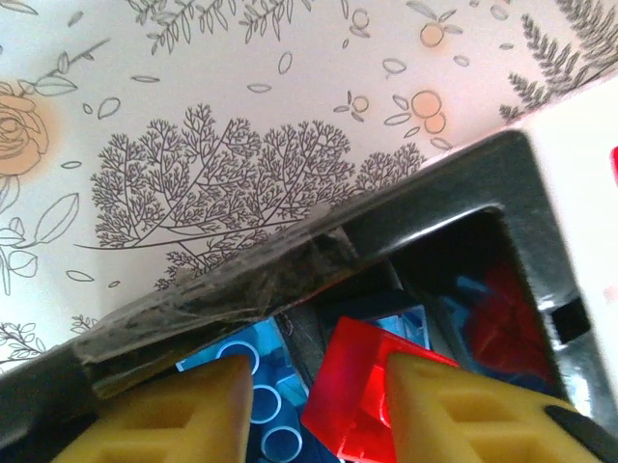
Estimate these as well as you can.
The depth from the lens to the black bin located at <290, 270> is 2.2 inches.
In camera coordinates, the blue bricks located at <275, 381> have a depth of 4.7 inches.
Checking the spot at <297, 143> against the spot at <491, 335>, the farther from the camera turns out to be the spot at <297, 143>.
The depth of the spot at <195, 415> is 2.5 inches.
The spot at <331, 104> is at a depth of 5.2 inches.
